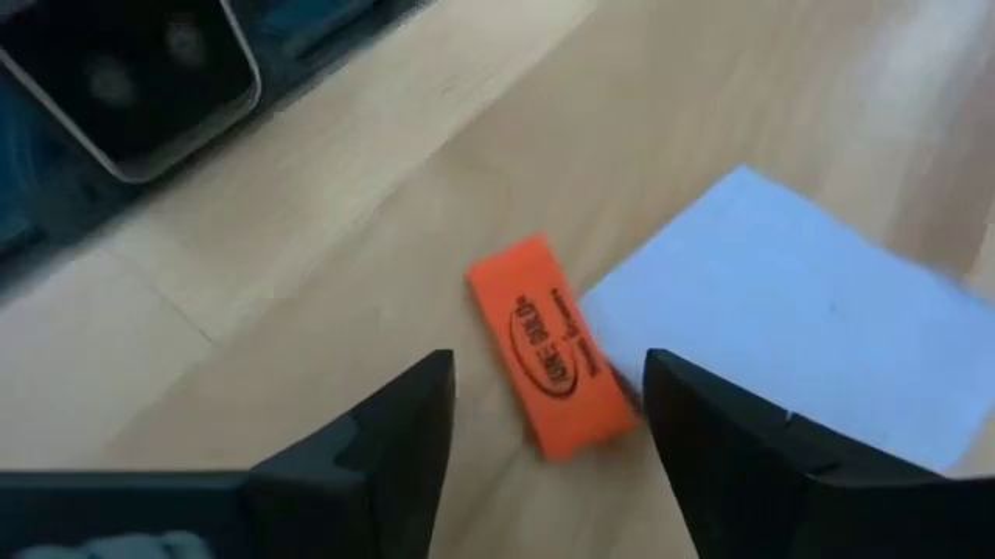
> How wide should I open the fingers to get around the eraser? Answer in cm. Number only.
2.1
